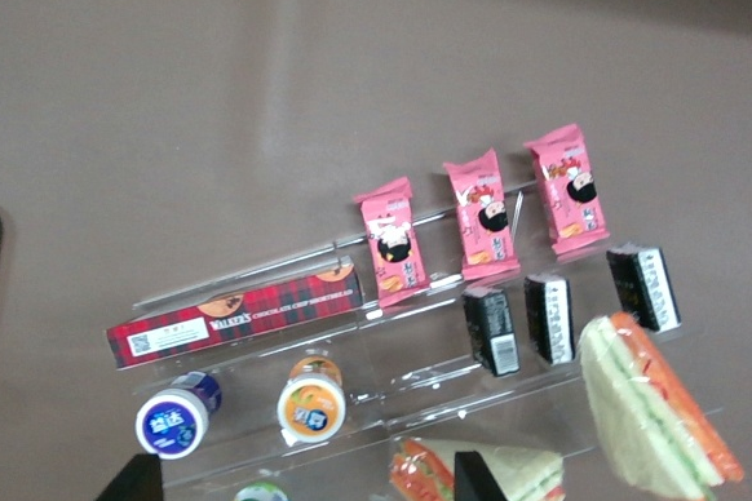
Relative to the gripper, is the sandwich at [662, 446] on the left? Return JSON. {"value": false}
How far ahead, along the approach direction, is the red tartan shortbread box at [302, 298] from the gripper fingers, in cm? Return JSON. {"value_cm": 30.3}
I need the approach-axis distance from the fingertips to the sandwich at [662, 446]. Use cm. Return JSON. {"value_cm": 18.3}
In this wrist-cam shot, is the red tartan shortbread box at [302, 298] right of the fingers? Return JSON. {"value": false}
